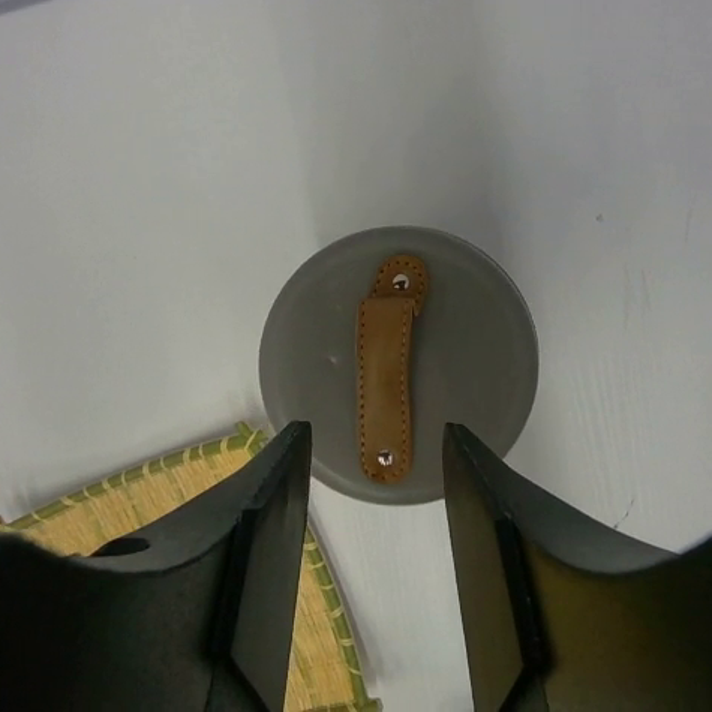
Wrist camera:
Q: how far in front of the tool tip is the shallow round grey lid, along the approach
(in centimetres)
A: 4.8
Q: How far left or right of the fingertips is the shallow round grey lid? (in centimetres)
A: right: 3.4
